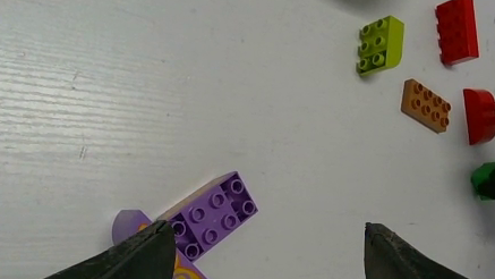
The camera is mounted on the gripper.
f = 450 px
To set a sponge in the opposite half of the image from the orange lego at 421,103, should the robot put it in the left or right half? Left
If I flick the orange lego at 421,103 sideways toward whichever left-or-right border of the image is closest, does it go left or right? Right
